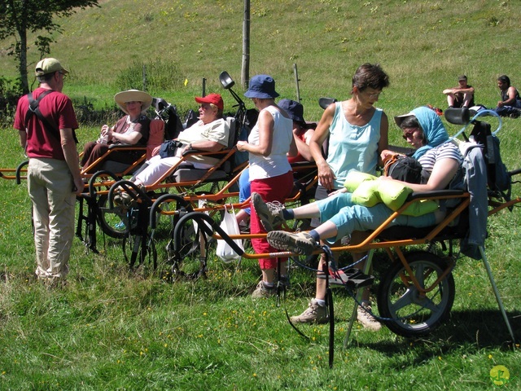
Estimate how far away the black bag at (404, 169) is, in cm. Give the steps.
Endpoints: (387, 170), (422, 169)
Physical size ≈ 25.2 cm
Size in pixels = √((422 − 387)² + (170 − 169)²) = 35 px
Focal length ≈ 660 px
Depth = focal length × physical size ÷ size in pixels = 660 × 25.2 ÷ 35 = 475.2 cm
